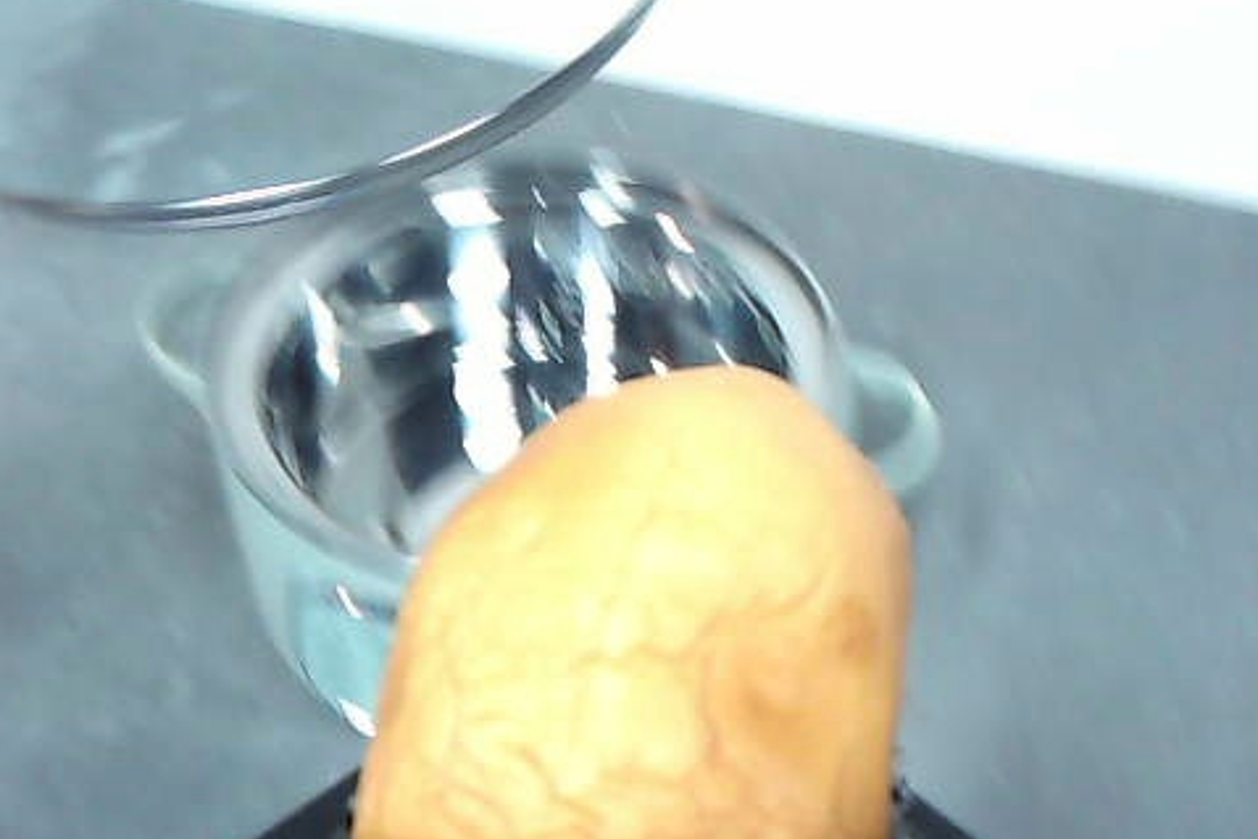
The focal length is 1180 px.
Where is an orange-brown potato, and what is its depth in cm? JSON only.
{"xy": [625, 795], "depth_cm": 8.8}
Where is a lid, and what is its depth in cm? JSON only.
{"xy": [88, 80], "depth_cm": 80.0}
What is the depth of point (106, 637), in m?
0.52
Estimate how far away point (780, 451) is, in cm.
10.7
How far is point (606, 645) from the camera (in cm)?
9.2
